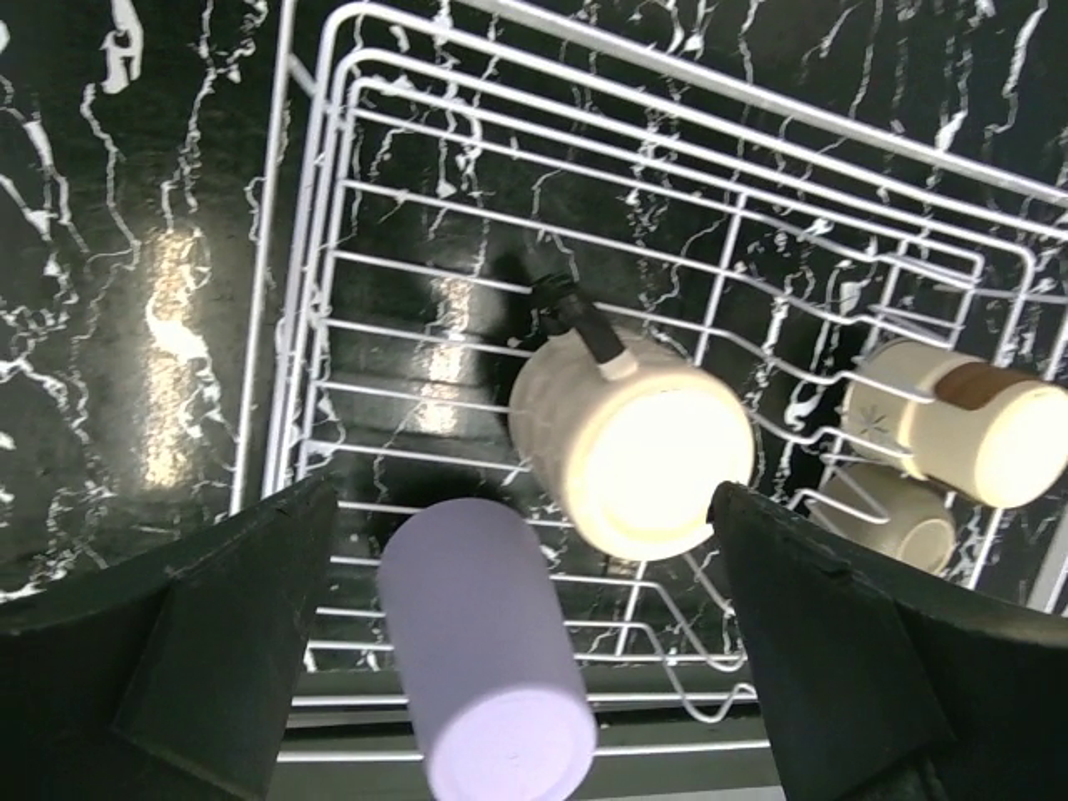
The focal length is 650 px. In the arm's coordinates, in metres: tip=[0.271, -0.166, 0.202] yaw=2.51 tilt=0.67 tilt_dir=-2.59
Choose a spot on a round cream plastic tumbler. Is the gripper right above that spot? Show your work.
Round cream plastic tumbler: at (628, 433)
Where the gripper would land: (422, 350)
Gap right in the picture ≈ 0.063 m
Gap up in the picture ≈ -0.016 m
Picture right, in the arm's axes = (cos(yaw), sin(yaw)) = (cos(2.51), sin(2.51)) = (-0.807, 0.590)
Picture up, in the arm's axes = (-sin(yaw), cos(yaw)) = (-0.590, -0.807)
Move = gap right * picture right + gap up * picture up = 0.063 * (-0.807, 0.590) + (-0.016) * (-0.590, -0.807) = (-0.041, 0.050) m
Target = tip + move = (0.271, -0.166) + (-0.041, 0.050) = (0.230, -0.116) m
Length of the move = sqrt((-0.041)^2 + 0.050^2) = 0.065 m
Lined up (within 0.02 m)? 0.065 >= 0.02, so no
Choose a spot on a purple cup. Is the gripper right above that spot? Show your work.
Purple cup: at (503, 718)
Where the gripper would land: (422, 350)
Gap right in the picture ≈ 0.005 m
Gap up in the picture ≈ -0.100 m
Picture right, in the arm's axes = (cos(yaw), sin(yaw)) = (cos(2.51), sin(2.51)) = (-0.807, 0.590)
Picture up, in the arm's axes = (-sin(yaw), cos(yaw)) = (-0.590, -0.807)
Move = gap right * picture right + gap up * picture up = 0.005 * (-0.807, 0.590) + (-0.100) * (-0.590, -0.807) = (0.055, 0.084) m
Target = tip + move = (0.271, -0.166) + (0.055, 0.084) = (0.326, -0.082) m
Length of the move = sqrt(0.055^2 + 0.084^2) = 0.100 m
Lined up (within 0.02 m)? 0.100 >= 0.02, so no
